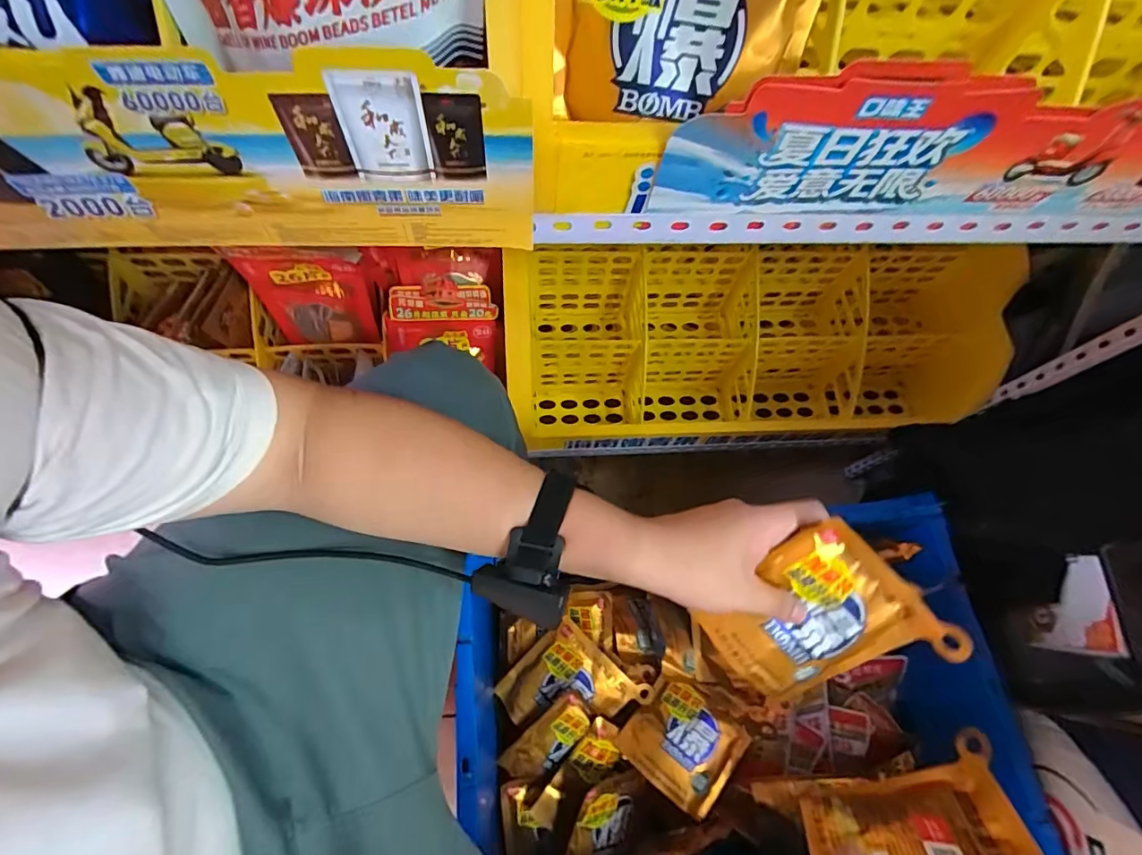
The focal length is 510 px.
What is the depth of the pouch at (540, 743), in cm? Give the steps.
Endpoints: (510, 779), (583, 706)
Real size ~ 12.5 cm
Size in the image = sqrt((583 - 510)**2 + (779 - 706)**2) = 103 px
Distance from the camera = focal length * real size / size in the image = 510 * 12.5 / 103 = 61.9 cm
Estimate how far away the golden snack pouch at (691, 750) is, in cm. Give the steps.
Endpoints: (637, 709), (726, 786)
Real size ~ 14.3 cm
Size in the image = sqrt((726 - 637)**2 + (786 - 709)**2) = 118 px
Distance from the camera = focal length * real size / size in the image = 510 * 14.3 / 118 = 61.8 cm
